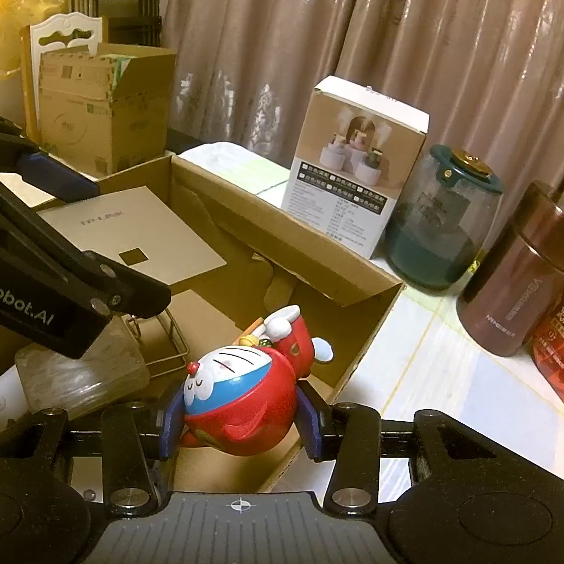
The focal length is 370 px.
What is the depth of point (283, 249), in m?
0.260
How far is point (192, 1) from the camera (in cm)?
120.6
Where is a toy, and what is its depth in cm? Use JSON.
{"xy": [239, 396], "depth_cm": 10.6}
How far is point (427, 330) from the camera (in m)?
0.386
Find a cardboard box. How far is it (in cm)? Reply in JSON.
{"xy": [343, 189], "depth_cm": 41.1}
